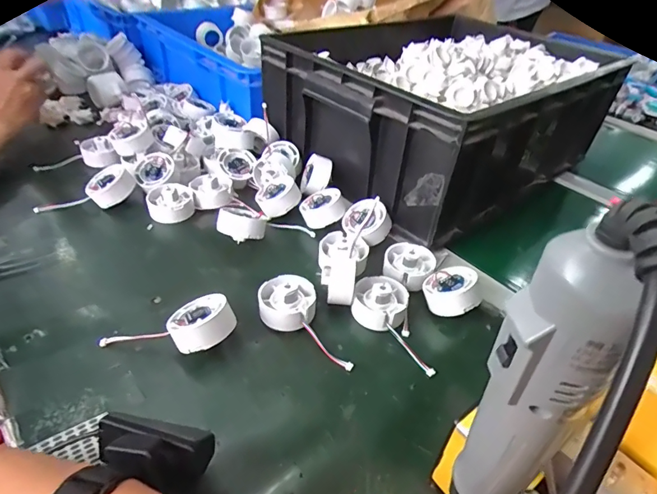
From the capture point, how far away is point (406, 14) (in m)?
0.81

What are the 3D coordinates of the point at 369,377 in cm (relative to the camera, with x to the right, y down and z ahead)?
(3.5, 11.2, 36.9)

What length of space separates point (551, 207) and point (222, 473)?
2.173ft

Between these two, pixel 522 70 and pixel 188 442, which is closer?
pixel 188 442

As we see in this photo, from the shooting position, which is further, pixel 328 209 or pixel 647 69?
pixel 647 69

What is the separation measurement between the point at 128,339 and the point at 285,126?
0.38 meters

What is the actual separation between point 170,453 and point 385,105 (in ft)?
1.28

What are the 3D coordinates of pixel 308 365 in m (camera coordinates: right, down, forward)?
(-0.018, 0.105, 0.379)

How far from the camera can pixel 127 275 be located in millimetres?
489

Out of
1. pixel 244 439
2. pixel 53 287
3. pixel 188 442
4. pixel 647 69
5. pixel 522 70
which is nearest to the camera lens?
pixel 188 442

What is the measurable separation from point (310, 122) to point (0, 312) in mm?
410

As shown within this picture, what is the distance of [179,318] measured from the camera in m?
0.38

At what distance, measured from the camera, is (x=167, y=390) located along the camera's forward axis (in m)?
0.34

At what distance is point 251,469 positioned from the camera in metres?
0.30

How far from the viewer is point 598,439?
8.7cm

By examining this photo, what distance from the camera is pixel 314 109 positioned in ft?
1.86

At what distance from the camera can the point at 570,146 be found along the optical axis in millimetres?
690

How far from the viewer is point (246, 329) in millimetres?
401

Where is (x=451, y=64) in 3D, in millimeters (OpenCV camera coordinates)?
(175, -260, 610)

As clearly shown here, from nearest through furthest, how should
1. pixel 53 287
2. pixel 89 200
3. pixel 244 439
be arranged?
1. pixel 244 439
2. pixel 53 287
3. pixel 89 200

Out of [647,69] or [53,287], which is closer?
[53,287]

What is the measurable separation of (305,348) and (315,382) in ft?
0.12

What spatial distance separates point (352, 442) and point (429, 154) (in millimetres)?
293
